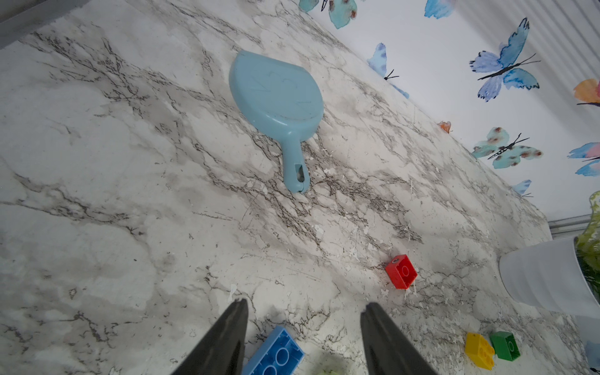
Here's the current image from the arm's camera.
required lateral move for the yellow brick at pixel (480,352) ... Right
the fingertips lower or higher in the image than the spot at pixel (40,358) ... Higher
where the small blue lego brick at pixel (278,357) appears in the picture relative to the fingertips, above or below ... Below
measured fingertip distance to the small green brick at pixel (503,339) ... 44 cm
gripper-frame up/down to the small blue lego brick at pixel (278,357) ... Down 13 cm
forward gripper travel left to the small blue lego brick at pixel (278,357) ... 5 cm
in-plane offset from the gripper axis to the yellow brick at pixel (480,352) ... Right 26 cm; down 25 cm
